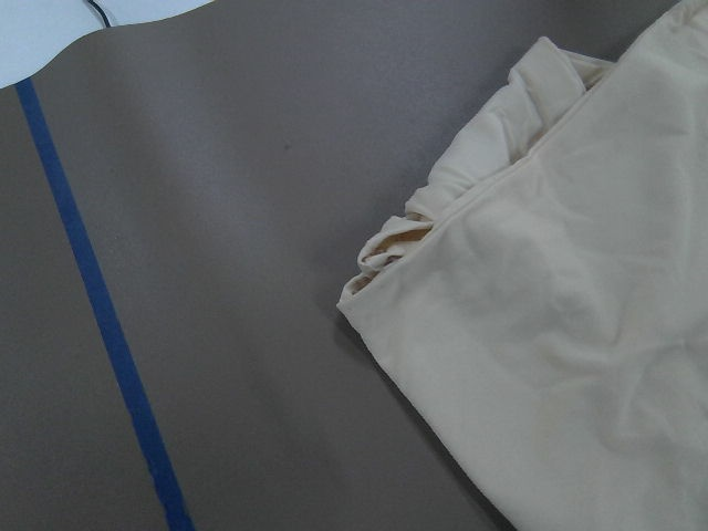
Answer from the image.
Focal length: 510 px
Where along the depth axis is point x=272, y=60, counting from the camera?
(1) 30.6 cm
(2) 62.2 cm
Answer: 1
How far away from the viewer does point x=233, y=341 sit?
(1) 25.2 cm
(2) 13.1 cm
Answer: 1
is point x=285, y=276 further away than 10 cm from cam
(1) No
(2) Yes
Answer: 2
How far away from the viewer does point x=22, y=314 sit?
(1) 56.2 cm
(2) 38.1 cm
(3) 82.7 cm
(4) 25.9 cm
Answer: 4
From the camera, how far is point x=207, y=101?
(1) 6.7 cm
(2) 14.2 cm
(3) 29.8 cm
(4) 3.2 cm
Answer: 3
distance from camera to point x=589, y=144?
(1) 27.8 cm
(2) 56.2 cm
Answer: 1
